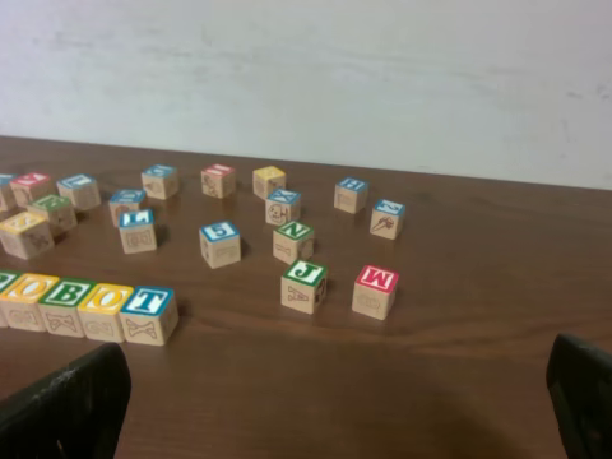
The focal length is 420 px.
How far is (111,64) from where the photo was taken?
588 millimetres

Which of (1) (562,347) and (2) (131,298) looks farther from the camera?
(2) (131,298)

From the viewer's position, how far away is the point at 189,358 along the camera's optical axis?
1.007 feet

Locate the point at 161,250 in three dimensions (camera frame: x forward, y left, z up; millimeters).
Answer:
(421, 143, -21)

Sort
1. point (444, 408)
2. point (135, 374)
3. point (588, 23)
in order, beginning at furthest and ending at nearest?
point (588, 23)
point (135, 374)
point (444, 408)

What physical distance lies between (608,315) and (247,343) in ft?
1.052

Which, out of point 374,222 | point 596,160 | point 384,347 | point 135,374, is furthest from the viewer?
point 596,160

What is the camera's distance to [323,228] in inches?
18.29

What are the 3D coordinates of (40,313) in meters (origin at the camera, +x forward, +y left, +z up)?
(0.312, 0.193, -0.061)

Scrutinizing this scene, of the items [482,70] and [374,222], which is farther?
[482,70]

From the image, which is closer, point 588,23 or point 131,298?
point 131,298

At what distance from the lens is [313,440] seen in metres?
0.256

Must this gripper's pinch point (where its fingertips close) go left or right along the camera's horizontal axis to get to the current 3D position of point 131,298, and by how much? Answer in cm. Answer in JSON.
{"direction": "left", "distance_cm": 13.4}

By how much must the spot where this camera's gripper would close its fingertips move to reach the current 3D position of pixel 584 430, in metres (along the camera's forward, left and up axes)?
(-0.015, -0.051, -0.006)

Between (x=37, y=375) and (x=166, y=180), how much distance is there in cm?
26.0

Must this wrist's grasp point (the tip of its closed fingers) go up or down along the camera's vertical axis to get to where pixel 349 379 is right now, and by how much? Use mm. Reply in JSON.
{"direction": "down", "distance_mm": 73}

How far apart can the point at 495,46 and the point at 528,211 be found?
0.219 meters

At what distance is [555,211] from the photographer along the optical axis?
1.722 ft

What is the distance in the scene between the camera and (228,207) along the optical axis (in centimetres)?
49.9

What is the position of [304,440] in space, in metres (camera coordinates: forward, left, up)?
(0.256, 0.001, -0.130)

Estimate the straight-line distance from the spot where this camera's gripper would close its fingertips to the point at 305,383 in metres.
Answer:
0.210

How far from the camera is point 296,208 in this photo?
0.462 meters

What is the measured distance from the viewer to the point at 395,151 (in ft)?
1.984

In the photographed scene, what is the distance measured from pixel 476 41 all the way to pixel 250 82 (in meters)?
0.306

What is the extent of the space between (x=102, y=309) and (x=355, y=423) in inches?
7.63

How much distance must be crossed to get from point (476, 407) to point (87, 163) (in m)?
0.567

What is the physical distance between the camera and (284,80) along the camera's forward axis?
0.573 meters
